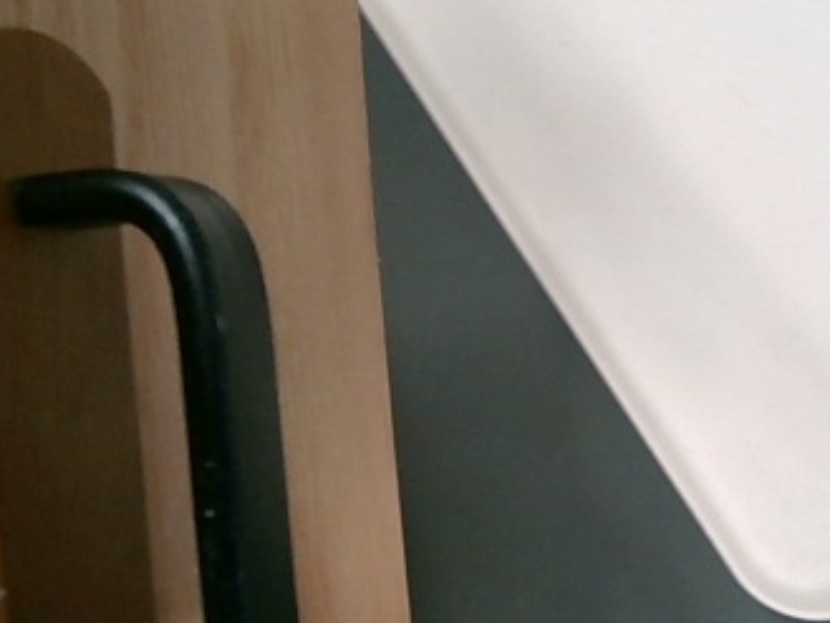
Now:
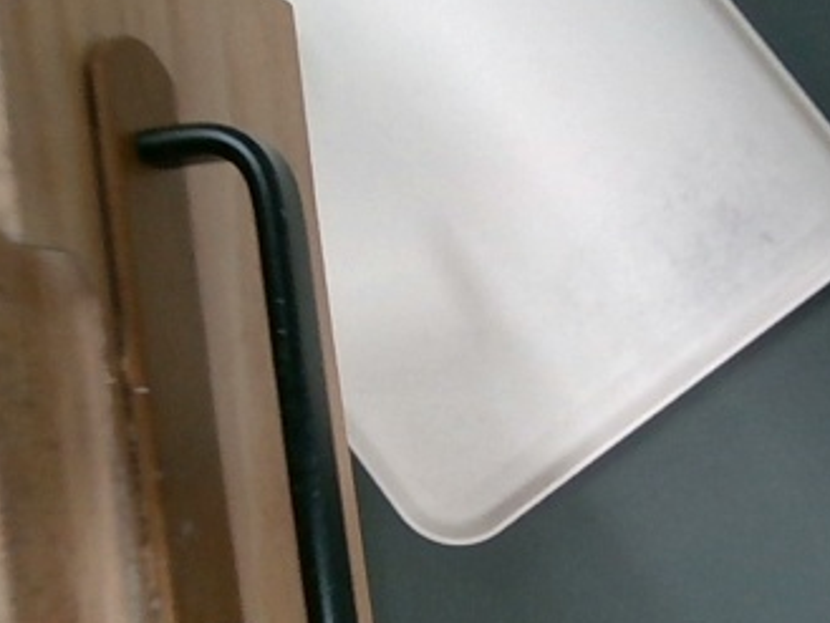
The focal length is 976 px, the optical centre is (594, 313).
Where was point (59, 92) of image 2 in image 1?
moved
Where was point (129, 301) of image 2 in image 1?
moved
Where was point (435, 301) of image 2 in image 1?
[791, 311]
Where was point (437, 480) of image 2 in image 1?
[780, 535]
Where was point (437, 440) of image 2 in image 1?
[783, 485]
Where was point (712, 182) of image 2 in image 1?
out of view
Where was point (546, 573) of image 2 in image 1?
out of view
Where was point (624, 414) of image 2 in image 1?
out of view
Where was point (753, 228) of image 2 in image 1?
out of view
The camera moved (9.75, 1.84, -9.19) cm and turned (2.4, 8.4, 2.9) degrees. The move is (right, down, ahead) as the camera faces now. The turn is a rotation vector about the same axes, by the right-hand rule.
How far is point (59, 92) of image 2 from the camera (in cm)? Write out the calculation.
Match in image 1: it moved, so can't triangulate
Depth ≈ 16.3 cm
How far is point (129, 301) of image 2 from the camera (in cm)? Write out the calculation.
Match in image 1: it moved, so can't triangulate
Depth ≈ 17.0 cm
